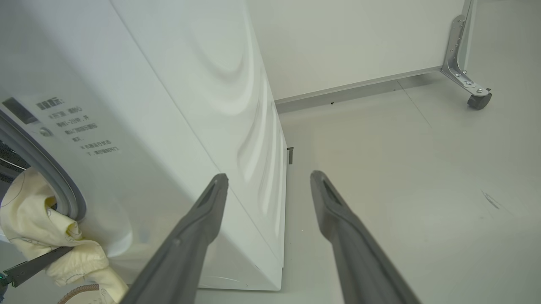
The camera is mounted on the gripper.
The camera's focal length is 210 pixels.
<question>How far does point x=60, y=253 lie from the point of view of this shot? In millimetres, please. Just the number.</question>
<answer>290</answer>
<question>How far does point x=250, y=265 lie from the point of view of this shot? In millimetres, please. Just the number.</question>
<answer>300</answer>
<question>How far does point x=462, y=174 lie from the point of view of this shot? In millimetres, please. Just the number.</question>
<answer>497</answer>
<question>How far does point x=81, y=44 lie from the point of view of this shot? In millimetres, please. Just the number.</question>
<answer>112</answer>
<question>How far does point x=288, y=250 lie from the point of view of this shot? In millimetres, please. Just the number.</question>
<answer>489</answer>
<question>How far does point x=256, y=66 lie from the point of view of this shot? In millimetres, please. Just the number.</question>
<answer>459</answer>
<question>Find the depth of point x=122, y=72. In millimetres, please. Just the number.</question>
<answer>135</answer>
